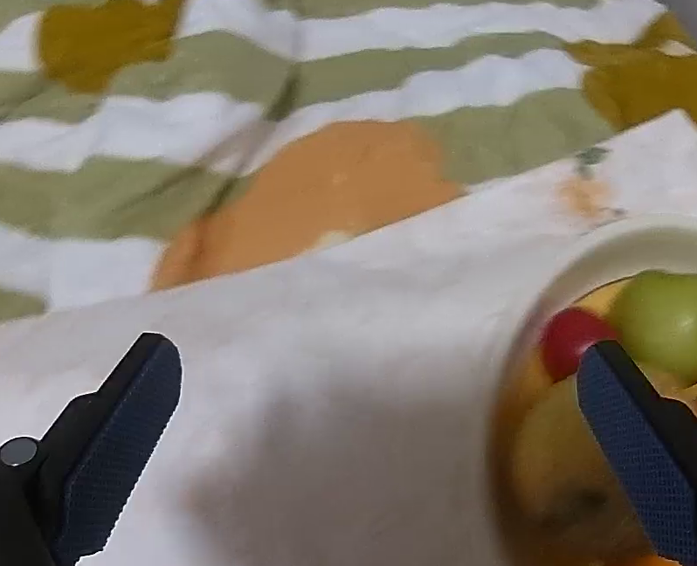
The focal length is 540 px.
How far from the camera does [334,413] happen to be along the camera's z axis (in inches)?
8.23

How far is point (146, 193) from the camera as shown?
0.38 m

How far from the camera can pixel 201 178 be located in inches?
16.13

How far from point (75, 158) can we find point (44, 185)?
41 millimetres

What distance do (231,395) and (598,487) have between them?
0.14 metres

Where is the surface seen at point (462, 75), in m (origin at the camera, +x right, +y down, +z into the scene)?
(0.105, -0.191, 0.464)

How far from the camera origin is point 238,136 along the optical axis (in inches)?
16.79

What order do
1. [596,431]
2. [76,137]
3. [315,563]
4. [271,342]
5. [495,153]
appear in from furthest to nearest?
[76,137], [495,153], [271,342], [315,563], [596,431]

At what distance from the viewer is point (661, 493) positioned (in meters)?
0.07

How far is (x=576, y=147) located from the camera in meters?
0.40

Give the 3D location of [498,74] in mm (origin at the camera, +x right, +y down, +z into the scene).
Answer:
(137, -188, 452)

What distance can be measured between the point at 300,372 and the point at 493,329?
0.08 m

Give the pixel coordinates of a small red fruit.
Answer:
(573, 341)

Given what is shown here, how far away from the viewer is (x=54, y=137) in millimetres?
461

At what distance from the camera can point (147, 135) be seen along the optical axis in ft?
1.30

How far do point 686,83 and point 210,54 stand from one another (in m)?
0.43

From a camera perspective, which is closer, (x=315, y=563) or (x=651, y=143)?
(x=315, y=563)

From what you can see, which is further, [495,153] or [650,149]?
[495,153]
